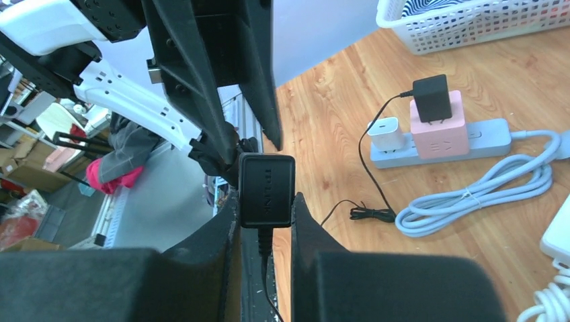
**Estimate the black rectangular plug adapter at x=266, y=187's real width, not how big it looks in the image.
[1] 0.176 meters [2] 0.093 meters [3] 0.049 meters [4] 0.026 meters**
[4] 0.026 meters

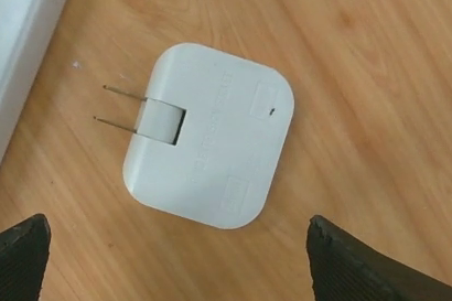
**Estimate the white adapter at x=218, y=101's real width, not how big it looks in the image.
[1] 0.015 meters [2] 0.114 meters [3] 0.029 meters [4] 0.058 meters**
[4] 0.058 meters

